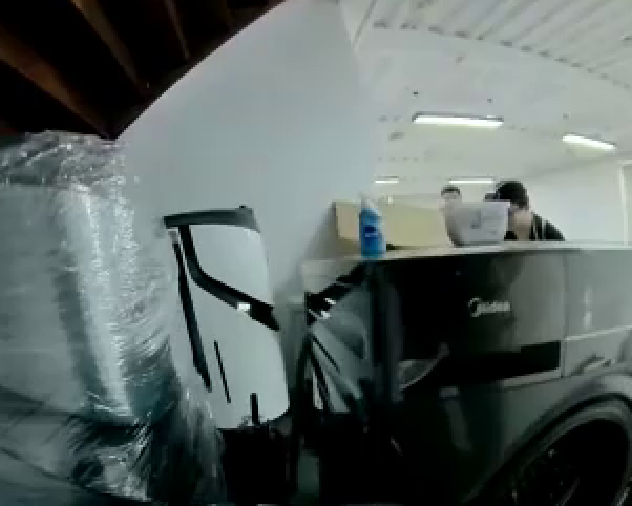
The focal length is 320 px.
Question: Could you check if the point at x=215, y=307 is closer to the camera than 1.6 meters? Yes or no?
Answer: yes

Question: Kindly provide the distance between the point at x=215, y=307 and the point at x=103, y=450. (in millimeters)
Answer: 810 millimeters

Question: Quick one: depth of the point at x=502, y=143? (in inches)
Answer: 199.1 inches

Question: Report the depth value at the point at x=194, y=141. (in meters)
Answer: 1.584 meters

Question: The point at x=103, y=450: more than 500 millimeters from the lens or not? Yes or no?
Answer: no

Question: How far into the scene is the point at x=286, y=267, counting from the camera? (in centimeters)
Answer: 171.4 centimeters

